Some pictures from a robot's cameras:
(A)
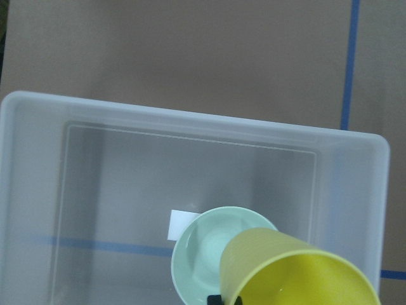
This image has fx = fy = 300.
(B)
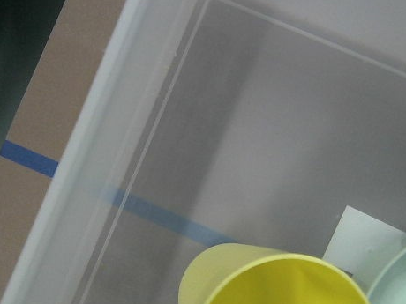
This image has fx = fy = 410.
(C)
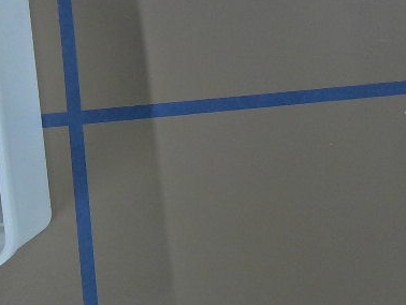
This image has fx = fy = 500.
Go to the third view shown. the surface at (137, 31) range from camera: 0.362 metres
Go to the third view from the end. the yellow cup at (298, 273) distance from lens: 0.207 metres
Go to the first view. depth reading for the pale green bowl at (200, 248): 0.340 metres
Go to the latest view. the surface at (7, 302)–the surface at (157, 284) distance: 0.105 metres
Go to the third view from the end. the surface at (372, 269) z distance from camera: 0.263 metres
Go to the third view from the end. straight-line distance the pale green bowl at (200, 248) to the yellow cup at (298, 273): 0.153 metres
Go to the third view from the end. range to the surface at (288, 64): 0.351 metres
